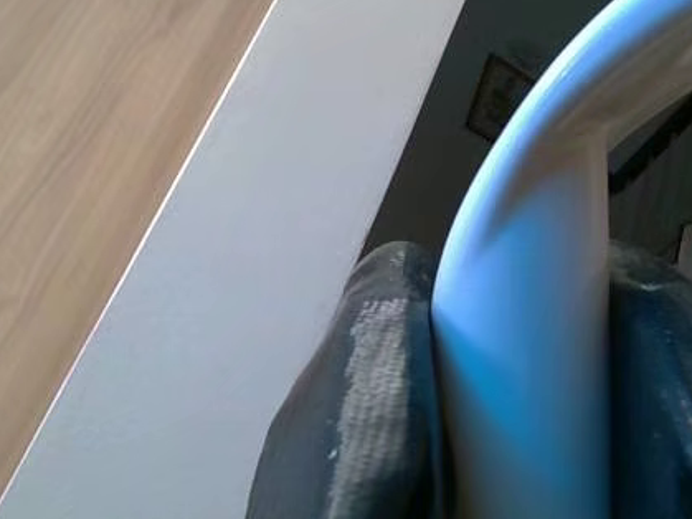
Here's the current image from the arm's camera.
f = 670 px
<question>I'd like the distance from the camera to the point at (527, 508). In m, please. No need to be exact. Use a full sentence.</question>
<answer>The point at (527, 508) lies at roughly 0.07m from the camera.</answer>
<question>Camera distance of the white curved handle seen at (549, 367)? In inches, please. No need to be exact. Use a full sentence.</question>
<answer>In this image, the depth of the white curved handle seen at (549, 367) is roughly 3in.</answer>
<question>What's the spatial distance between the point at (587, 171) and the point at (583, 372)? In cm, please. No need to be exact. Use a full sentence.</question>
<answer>The real-world distance between the point at (587, 171) and the point at (583, 372) is approximately 2cm.</answer>
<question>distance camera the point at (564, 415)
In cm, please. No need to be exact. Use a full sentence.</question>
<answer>The z-distance from the camera to the point at (564, 415) is 7cm.</answer>
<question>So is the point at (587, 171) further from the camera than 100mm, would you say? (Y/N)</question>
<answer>N.</answer>
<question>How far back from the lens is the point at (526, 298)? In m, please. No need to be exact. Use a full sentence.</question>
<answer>The distance from the camera to the point at (526, 298) is 0.07m.</answer>
